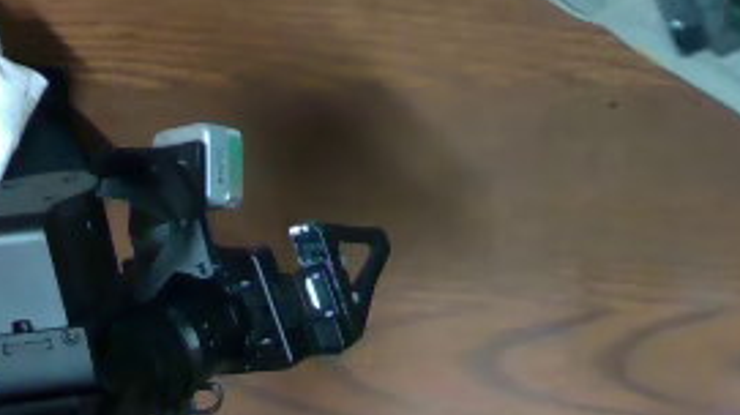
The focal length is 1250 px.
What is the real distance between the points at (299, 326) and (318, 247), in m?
0.043
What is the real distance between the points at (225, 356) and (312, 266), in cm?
6.2
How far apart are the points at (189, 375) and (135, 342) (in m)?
0.036
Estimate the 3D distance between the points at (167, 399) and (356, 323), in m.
0.100
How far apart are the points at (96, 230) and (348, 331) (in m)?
0.141
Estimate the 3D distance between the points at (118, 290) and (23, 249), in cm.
5.9
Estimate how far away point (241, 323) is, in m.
0.631
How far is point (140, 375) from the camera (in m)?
0.576
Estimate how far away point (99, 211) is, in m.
0.553
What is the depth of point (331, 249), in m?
0.633
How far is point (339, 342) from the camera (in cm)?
63.2
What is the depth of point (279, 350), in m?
0.626
